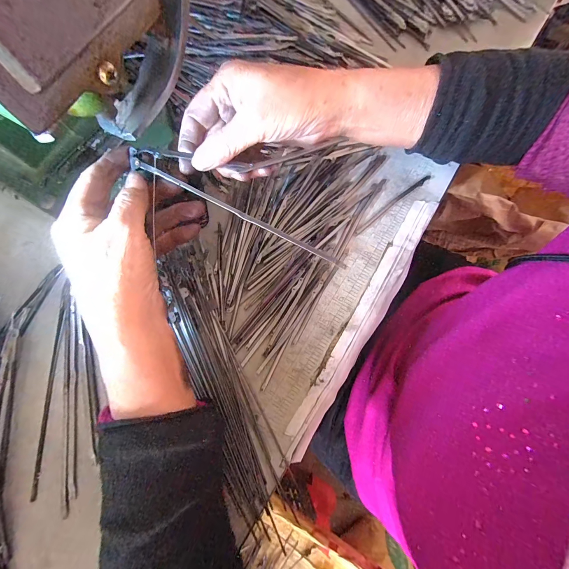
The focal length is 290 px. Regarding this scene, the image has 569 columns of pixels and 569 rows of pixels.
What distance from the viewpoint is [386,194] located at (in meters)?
0.283

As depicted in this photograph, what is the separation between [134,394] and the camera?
0.160 meters

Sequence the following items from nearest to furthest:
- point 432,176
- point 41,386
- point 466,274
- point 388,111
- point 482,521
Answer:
point 482,521, point 388,111, point 41,386, point 432,176, point 466,274

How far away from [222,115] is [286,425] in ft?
0.812

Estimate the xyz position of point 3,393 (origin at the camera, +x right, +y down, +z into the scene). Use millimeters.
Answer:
(-229, 89, 236)

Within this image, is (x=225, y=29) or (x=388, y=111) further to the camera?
(x=225, y=29)

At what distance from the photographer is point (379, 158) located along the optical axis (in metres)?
0.289

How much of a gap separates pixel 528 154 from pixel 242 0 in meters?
0.335

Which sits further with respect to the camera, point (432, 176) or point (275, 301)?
point (432, 176)

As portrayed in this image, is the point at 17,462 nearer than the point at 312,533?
Yes

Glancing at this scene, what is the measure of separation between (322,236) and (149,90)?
6.70 inches

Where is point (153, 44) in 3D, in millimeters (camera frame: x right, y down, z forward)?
(-84, -154, 185)

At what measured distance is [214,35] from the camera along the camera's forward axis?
311mm

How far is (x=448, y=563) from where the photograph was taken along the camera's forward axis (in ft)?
0.462

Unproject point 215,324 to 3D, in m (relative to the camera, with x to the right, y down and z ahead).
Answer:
(-0.060, 0.035, 0.253)

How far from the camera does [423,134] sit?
24.4 centimetres

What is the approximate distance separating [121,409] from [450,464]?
0.666 ft

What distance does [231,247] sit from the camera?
0.879 ft

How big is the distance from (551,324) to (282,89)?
0.234 metres

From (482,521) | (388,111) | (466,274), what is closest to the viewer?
(482,521)

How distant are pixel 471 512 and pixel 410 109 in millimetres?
266

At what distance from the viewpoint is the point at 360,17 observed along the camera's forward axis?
330mm

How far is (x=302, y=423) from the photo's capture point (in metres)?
0.237
